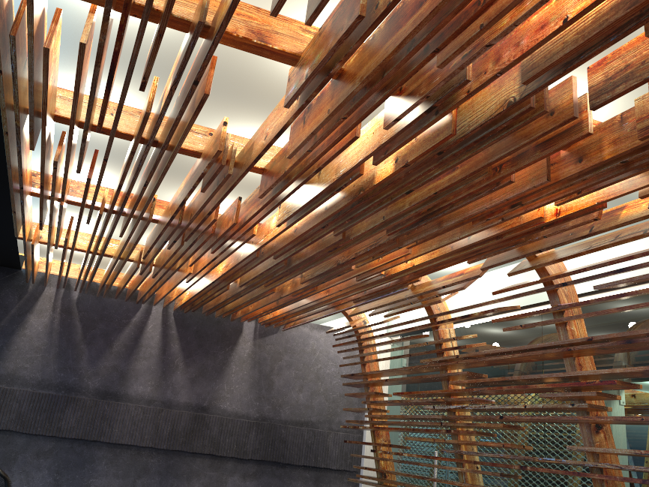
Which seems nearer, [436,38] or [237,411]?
[436,38]

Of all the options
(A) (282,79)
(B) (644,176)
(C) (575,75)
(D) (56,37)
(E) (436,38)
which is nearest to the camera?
(E) (436,38)

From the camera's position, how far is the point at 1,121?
12.3 feet

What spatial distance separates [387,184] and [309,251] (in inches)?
70.2

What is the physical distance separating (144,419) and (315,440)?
2.23 meters

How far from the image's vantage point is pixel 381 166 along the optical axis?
3.68m

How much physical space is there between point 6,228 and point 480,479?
4854mm

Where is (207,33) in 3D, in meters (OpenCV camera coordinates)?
(-0.51, -0.90, 2.75)

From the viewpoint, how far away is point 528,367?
6.84 meters

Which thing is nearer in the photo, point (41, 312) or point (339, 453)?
point (41, 312)

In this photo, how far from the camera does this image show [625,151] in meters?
3.03

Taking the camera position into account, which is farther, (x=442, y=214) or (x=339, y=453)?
(x=339, y=453)

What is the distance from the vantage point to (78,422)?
7.98 metres

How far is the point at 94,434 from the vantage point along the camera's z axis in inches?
316

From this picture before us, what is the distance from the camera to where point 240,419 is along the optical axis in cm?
872

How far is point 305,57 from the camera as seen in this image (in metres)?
2.78

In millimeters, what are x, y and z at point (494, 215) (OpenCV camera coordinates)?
(1037, -172, 4021)

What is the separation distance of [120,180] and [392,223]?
178 cm

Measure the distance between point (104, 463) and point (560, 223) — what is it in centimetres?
625

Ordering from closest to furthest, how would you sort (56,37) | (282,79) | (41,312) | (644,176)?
(56,37) → (644,176) → (282,79) → (41,312)

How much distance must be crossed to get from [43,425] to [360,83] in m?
6.73

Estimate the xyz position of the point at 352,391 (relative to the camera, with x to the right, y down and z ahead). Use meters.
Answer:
(0.39, 2.00, 9.40)

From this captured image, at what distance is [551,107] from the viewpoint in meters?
2.91
